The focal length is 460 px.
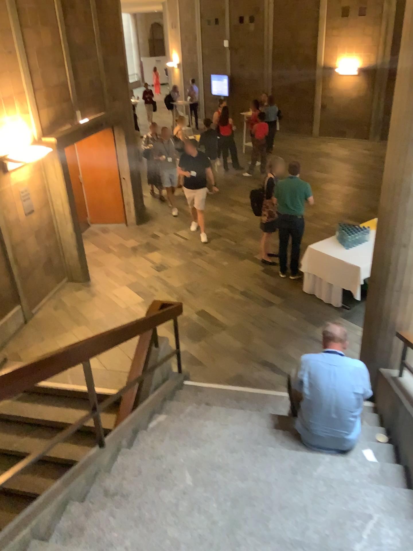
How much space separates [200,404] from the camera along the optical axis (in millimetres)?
4188

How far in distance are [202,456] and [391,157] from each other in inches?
108

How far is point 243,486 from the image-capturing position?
2787 mm

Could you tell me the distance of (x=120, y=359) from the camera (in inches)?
121

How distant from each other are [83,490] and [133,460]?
0.54 m

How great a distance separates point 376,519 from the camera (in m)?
2.44

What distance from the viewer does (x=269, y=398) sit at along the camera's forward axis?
4.37m

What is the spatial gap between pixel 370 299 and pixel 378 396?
2.91 feet

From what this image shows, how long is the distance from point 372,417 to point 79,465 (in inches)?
92.1

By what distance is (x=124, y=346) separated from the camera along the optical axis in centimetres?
312

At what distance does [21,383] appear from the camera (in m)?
2.13

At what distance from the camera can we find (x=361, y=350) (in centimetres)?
441

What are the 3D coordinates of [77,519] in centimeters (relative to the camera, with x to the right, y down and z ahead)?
(-67, 130, 238)

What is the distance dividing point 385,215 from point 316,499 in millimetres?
2330

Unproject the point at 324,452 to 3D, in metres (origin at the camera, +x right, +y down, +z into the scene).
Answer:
(0.85, 1.29, 3.24)

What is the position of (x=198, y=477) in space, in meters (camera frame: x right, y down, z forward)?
(-0.05, 1.32, 2.89)

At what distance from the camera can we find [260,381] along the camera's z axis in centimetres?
472
